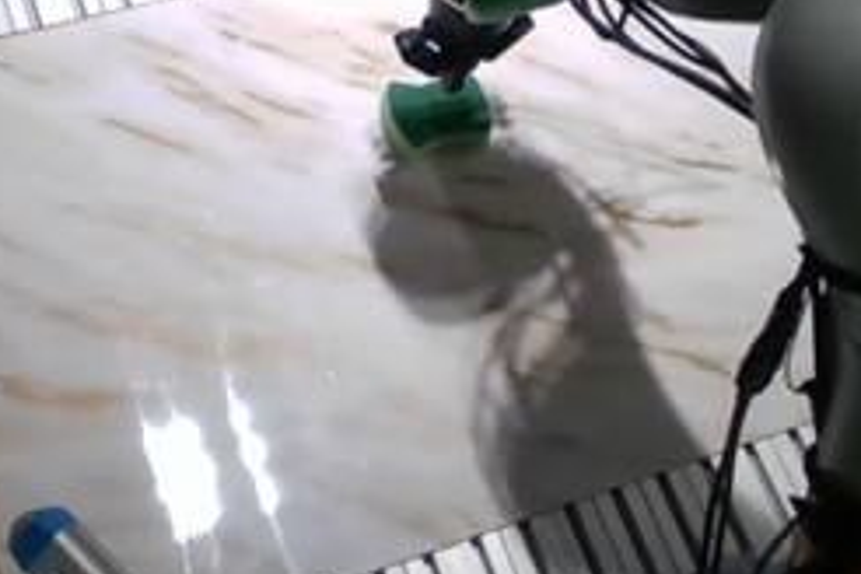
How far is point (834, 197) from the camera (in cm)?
80.7
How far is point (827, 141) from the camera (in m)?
0.785
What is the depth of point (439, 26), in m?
1.332
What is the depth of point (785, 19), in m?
0.803
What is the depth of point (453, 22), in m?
1.308
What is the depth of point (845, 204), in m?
0.806
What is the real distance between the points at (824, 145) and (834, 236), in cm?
7.0
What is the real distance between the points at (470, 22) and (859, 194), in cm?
54.8
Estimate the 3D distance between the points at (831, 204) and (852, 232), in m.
0.022
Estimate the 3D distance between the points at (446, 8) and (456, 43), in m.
0.053
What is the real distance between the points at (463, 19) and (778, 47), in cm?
52.0
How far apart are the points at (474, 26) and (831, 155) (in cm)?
54.9
